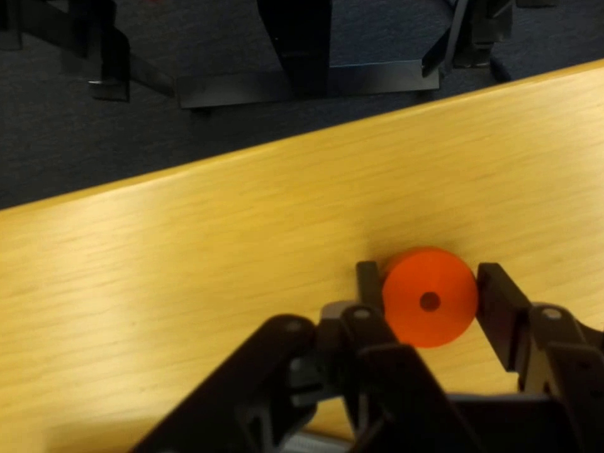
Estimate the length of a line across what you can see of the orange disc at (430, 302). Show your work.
Physical size ≈ 3.6 cm
Opposite edges: (423, 247), (437, 346)
Size in the image = √((437 − 423)² + (346 − 247)²) = 100 px
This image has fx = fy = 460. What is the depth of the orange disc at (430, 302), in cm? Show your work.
Distance from the camera = focal length × physical size / size in the image = 460 × 3.6 / 100 = 16.6 cm
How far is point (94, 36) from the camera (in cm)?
26.7
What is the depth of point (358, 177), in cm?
17.6
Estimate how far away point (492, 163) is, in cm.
17.7
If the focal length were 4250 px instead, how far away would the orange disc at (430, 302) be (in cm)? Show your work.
Distance from the camera = focal length × physical size / size in the image = 4250 × 3.6 / 100 = 153.0 cm
